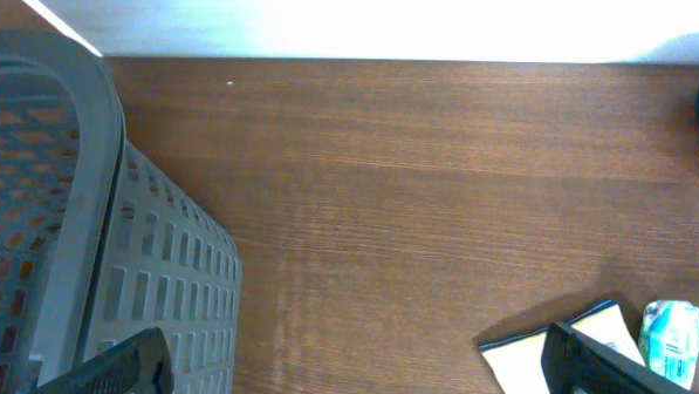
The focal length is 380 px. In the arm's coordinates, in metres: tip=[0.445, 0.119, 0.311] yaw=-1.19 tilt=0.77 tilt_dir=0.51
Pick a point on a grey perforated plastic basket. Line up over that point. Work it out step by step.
Grey perforated plastic basket: at (137, 238)
Spot straight below the gripper: (392, 335)
Offset right in the image ≈ -0.139 m
Offset up in the image ≈ 0.054 m
Image right, in the arm's axes = (cos(yaw), sin(yaw)) = (cos(-1.19), sin(-1.19)) = (0.372, -0.928)
Image up, in the arm's axes = (-sin(yaw), cos(yaw)) = (0.928, 0.372)
Move = offset right × image right + offset up × image up = -0.139 × (0.372, -0.928) + 0.054 × (0.928, 0.372) = (-0.002, 0.149) m
Goal = tip + move = (0.445, 0.119) + (-0.002, 0.149) = (0.443, 0.268) m
Distance to move = √((-0.002)² + 0.149²) = 0.149 m
Already lined up (within 0.02 m)? 0.149 ≥ 0.02, so no
